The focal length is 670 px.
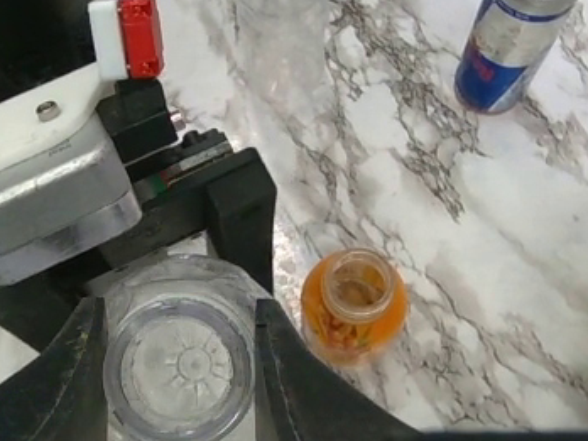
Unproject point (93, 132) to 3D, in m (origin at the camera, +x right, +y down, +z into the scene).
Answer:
(-0.046, -0.020, 0.149)

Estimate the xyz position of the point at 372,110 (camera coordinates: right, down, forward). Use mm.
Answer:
(60, -85, 528)

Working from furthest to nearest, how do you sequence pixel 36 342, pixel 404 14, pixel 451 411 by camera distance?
pixel 404 14 > pixel 451 411 > pixel 36 342

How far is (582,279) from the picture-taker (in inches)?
18.87

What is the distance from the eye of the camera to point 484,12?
43.7 cm

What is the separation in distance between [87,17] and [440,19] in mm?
390

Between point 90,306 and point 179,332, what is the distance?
2.2 centimetres

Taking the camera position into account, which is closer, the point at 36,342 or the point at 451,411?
the point at 36,342

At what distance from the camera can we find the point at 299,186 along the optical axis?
508mm

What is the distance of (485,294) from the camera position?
477 millimetres

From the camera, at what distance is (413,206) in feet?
1.640

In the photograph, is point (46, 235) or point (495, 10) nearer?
point (46, 235)

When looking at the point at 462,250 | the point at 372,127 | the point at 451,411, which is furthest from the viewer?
the point at 372,127

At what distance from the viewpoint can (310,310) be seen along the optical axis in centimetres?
40.4

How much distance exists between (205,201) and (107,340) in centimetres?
8.7

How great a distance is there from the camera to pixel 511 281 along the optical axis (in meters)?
0.479

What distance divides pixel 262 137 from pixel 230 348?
387 millimetres

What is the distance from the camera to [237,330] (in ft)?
0.486

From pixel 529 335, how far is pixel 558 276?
48mm

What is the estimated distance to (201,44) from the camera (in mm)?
554

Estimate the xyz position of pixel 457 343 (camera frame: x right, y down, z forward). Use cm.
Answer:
(10.9, 8.4, 46.5)

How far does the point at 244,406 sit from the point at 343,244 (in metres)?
0.351

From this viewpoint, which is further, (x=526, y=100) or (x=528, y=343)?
(x=526, y=100)
